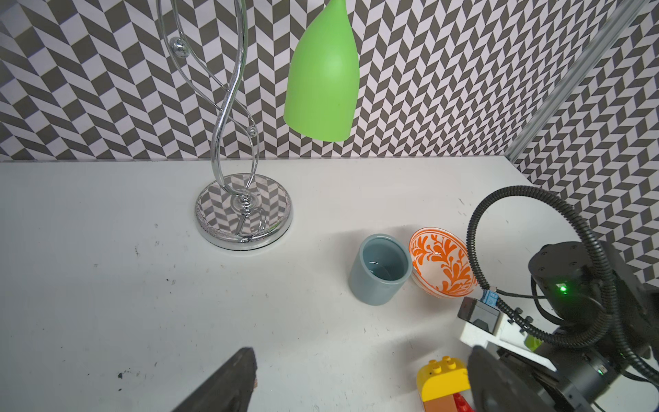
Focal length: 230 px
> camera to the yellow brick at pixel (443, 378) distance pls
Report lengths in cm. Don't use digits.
twenty-five centimetres
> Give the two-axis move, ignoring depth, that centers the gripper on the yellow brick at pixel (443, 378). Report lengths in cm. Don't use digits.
right ten centimetres, down seventeen centimetres
